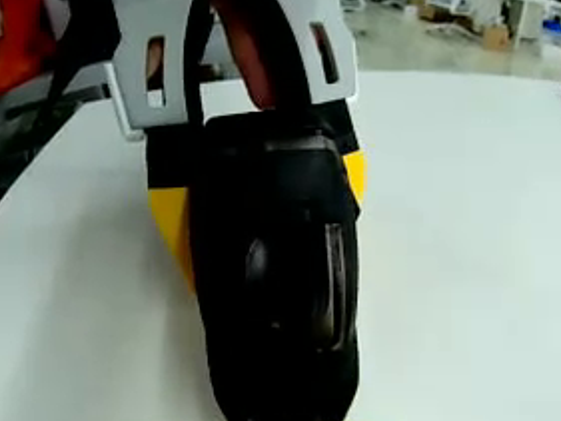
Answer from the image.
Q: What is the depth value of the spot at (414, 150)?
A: 292 millimeters.
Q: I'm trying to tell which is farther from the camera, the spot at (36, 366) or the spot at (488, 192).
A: The spot at (488, 192).
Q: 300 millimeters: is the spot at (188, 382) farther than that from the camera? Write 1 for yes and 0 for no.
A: 0
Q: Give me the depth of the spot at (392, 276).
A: 187 millimeters.
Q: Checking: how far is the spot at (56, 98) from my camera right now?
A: 925 millimeters.
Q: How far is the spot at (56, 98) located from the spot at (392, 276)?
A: 1006 millimeters.
